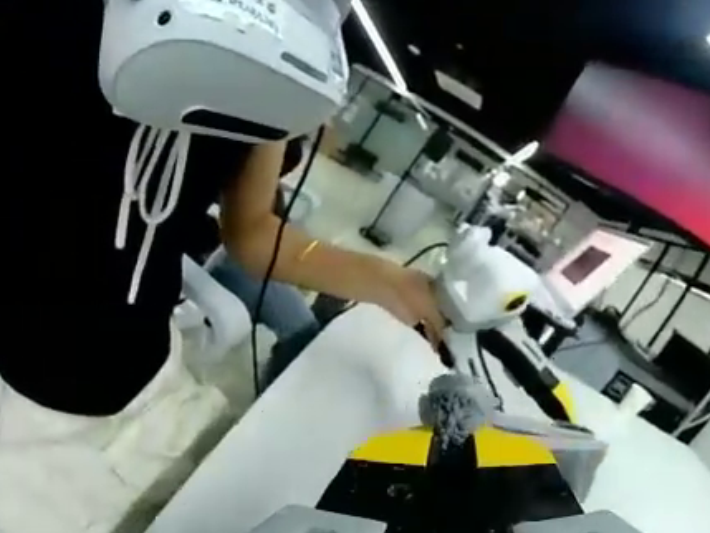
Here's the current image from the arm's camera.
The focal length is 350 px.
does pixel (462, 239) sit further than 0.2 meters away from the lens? Yes.
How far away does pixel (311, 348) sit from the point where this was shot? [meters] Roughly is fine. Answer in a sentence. The camera sees pixel (311, 348) at a depth of 0.38 meters.
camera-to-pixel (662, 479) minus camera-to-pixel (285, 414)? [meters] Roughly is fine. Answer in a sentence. The depth of pixel (662, 479) exceeds that of pixel (285, 414) by 0.13 meters.
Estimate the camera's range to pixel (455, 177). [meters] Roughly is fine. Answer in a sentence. The distance between the lens and pixel (455, 177) is 5.66 meters.
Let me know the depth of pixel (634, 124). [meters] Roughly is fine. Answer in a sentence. By my estimate, pixel (634, 124) is 0.59 meters from the camera.
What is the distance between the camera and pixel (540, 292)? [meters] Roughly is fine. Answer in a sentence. The distance from the camera to pixel (540, 292) is 0.72 meters.
